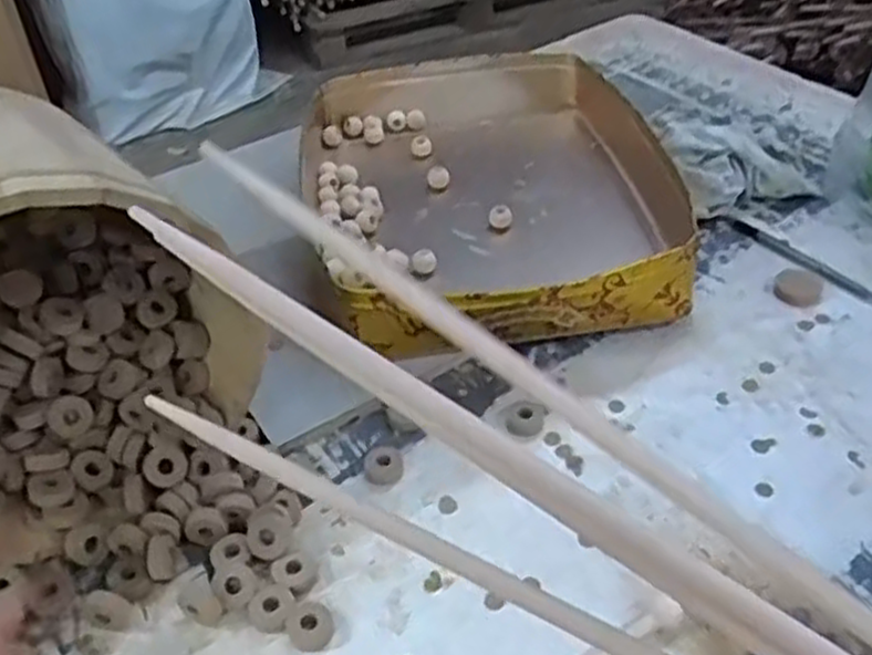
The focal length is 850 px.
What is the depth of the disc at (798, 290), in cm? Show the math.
Endpoints: (773, 287), (823, 287)
Physical size ≈ 4.0 cm
Size in pixels = 823 - 773 = 50 px
Depth = focal length · physical size / size in pixels = 850 · 4.0 / 50 = 68.0 cm
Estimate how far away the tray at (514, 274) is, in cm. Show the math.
Endpoints: (301, 194), (690, 194)
Physical size ≈ 34.0 cm
Size in pixels = 690 - 301 = 389 px
Depth = focal length · physical size / size in pixels = 850 · 34.0 / 389 = 74.3 cm
